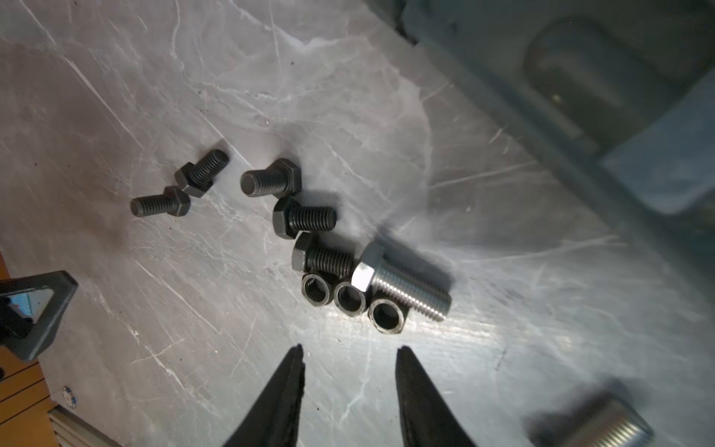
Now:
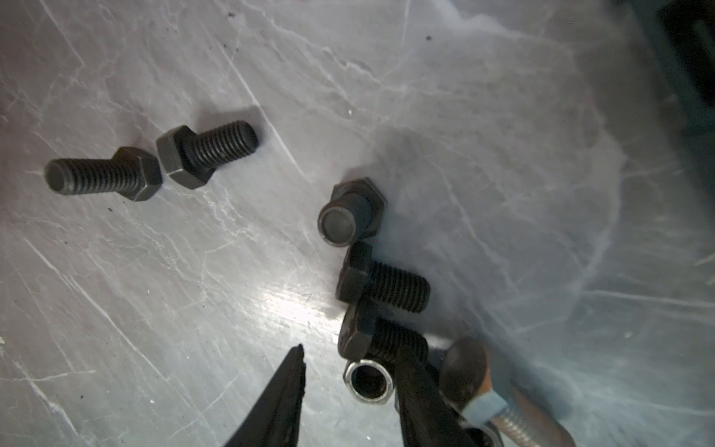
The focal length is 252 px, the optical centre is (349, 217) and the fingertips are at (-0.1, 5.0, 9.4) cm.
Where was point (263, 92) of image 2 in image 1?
[224, 129]
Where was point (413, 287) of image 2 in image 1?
[321, 214]
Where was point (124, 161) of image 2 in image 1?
[167, 193]
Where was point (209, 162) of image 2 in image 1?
[203, 178]
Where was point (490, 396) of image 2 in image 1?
[361, 267]
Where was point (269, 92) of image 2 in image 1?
[226, 127]
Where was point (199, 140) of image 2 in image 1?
[195, 167]
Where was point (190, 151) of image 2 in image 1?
[192, 175]
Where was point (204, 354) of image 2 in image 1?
[235, 307]
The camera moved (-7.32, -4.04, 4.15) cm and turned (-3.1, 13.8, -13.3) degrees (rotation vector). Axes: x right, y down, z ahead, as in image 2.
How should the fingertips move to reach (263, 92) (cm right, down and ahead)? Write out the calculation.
Same point in image 1: (224, 129)
Lens distortion: small
Corrected for the turn = (224, 129) rotated by (3.1, -13.8, 13.3) degrees = (164, 58)
Disparity in x = 164 − 263 = -99 px
Pixels from centre = 164 − 349 = -185 px
Depth = (focal length × move right − pixels from centre × move ahead) / disparity = (252 × (-7.32) − (-185) × 4.15) / (-99) = (-1844.64 − (-767.75)) / (-99) = -1076.89 / (-99) = 10.9 cm
Right of the camera ≈ -3.7 cm
Down from the camera ≈ -5.0 cm
From the fingertips = (right, down, depth) − fingertips = (-3.7, -5.0, 10.9) − (-0.1, 5.0, 9.4) = (-3.6, -10.0, 1.5) cm
Between the fingers? no
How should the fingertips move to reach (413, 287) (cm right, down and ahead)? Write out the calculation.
Same point in image 1: (321, 214)
Lens distortion: small
Corrected for the turn = (321, 214) rotated by (3.1, -13.8, 13.3) degrees = (260, 186)
Disparity in x = 260 − 413 = -153 px
Pixels from centre = 260 − 349 = -89 px
Depth = (focal length × move right − pixels from centre × move ahead) / disparity = (252 × (-7.32) − (-89) × 4.15) / (-153) = (-1844.64 − (-369.35)) / (-153) = -1475.29 / (-153) = 9.6 cm
Right of the camera ≈ 2.4 cm
Down from the camera ≈ 2.5 cm
From the fingertips = (right, down, depth) − fingertips = (2.4, 2.5, 9.6) − (-0.1, 5.0, 9.4) = (2.5, -2.5, 0.2) cm
Between the fingers? no
